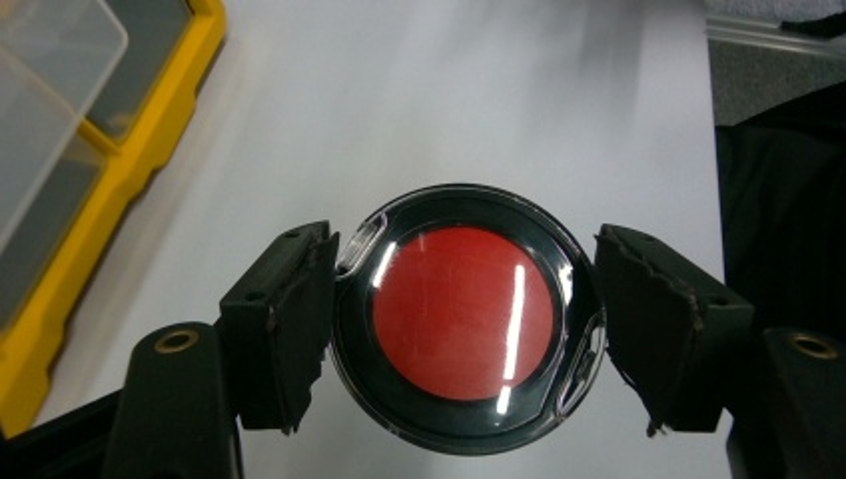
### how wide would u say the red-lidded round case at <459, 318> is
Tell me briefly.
5.2 cm

